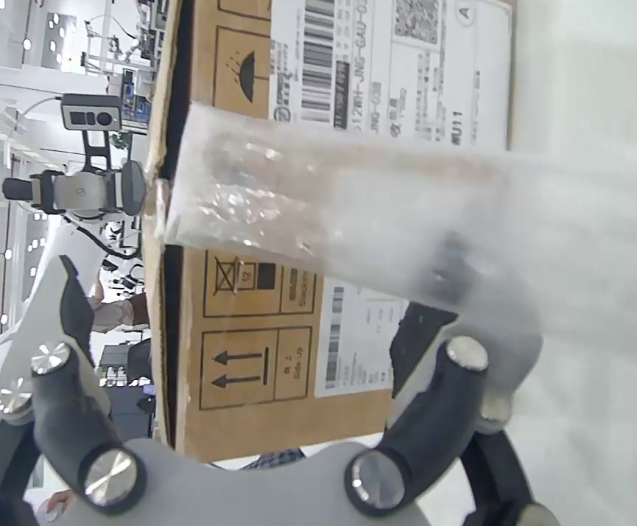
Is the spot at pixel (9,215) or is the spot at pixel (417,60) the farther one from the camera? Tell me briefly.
the spot at pixel (9,215)
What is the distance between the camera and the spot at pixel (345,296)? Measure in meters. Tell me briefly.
0.153 m from the camera.
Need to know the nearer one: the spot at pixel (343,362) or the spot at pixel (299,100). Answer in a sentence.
The spot at pixel (299,100) is nearer the lens.
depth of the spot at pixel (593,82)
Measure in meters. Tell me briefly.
About 0.148 m from the camera.
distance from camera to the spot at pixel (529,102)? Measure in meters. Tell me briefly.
0.174 m from the camera.
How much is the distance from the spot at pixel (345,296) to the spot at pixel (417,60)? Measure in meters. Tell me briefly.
Around 0.106 m.
